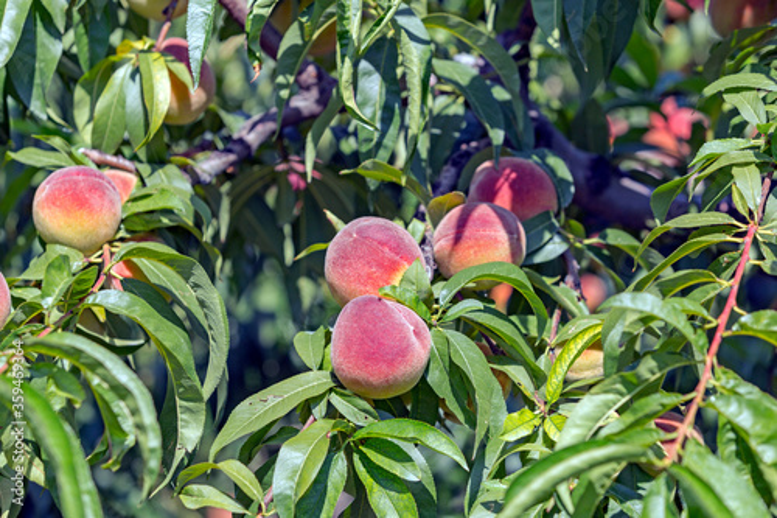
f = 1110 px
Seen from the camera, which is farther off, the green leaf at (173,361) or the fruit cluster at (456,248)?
The fruit cluster

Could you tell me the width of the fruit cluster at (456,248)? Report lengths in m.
Roughly 0.194 meters

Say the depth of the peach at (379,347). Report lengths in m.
Roughly 0.764 meters

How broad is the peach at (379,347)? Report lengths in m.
Roughly 0.069 meters

